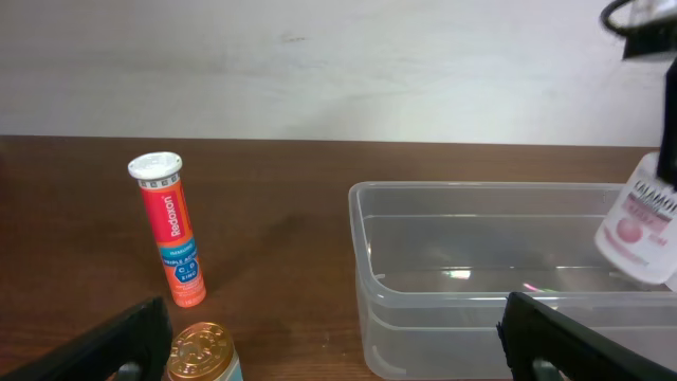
versus the container @ (461, 242), the gold-lidded jar @ (203, 360) in camera depth: closer
to get centred horizontally in the frame, the gold-lidded jar @ (203, 360) needs to go right.
Left/right direction to push the gold-lidded jar @ (203, 360) to the container @ (461, 242): right.
The vertical direction in the picture that takes the gold-lidded jar @ (203, 360) to the container @ (461, 242) is up.
